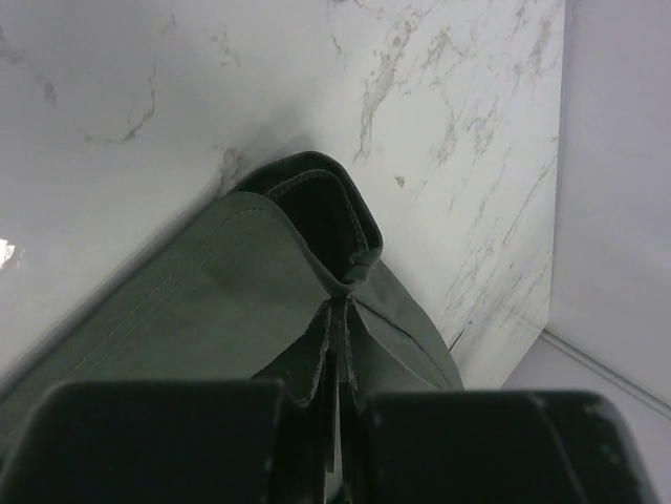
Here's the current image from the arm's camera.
Which one is more distant from the lens: the point at (80, 103) or the point at (379, 158)?
the point at (379, 158)
Tell me which of the point at (355, 77) and the point at (96, 204) sits nearer to the lens.
the point at (96, 204)
Estimate how far the point at (163, 50) lies from the point at (236, 144) in the physical scene.
1.6 inches
Which is farther from the spot the photo was taken from, the point at (198, 64) or the point at (236, 144)?
the point at (236, 144)
How far does the point at (163, 50) lie from the point of view of this shot?
4.8 inches
